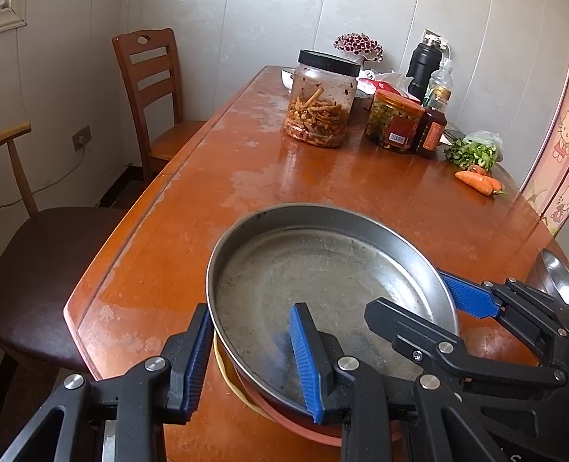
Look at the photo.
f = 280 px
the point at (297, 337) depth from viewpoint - 10.2 centimeters
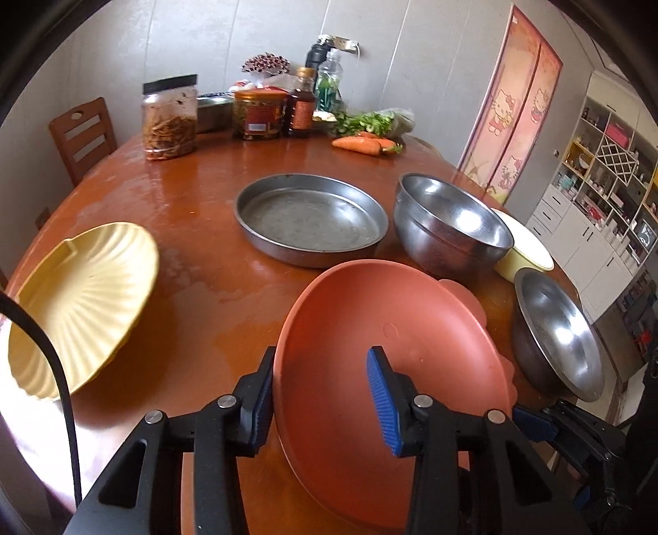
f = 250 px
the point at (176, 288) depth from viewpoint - 15.4 centimeters
